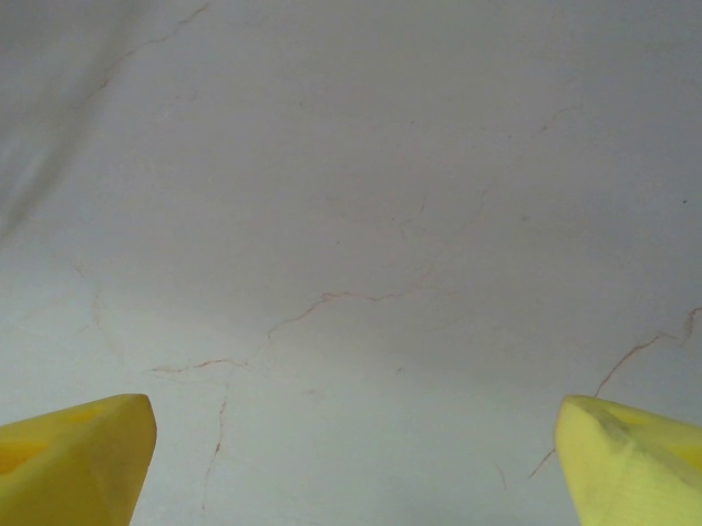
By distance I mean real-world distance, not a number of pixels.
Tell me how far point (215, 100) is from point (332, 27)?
2.64 inches

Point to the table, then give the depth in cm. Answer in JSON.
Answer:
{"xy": [351, 218], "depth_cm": 18.8}

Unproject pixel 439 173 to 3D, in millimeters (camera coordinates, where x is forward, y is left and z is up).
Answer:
(187, -38, 38)

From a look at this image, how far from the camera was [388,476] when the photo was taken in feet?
0.540

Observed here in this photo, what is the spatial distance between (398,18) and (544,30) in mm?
67

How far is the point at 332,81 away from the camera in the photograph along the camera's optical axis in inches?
8.01

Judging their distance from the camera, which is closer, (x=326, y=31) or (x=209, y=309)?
(x=209, y=309)

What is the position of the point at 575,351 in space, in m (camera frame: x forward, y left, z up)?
(0.164, -0.085, -0.034)

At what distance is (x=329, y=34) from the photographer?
0.686ft

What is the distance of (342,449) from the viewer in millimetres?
169

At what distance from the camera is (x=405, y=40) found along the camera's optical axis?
20.3 cm

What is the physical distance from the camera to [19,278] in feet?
0.671

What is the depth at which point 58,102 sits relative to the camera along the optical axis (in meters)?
0.223

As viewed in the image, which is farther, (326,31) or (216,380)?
(326,31)

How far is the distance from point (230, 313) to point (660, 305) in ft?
0.558

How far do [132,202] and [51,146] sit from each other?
2.31 inches

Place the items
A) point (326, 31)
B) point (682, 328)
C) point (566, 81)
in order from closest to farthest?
point (682, 328) → point (566, 81) → point (326, 31)

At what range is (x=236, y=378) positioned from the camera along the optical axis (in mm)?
180
